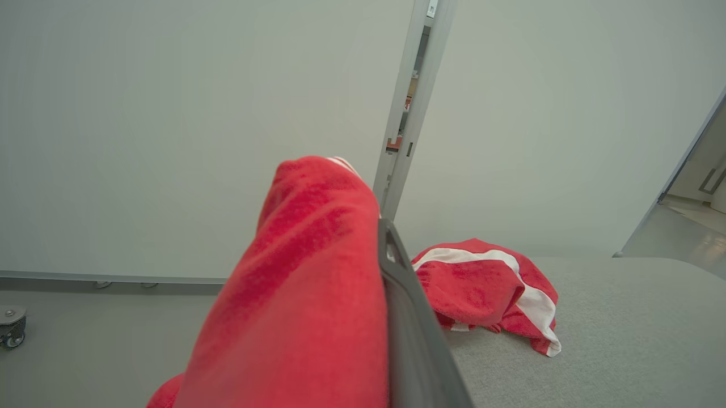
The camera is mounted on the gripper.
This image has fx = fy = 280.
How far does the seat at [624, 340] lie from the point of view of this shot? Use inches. 14 inches
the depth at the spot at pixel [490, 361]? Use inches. 12 inches
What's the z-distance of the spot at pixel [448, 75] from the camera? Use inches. 24 inches
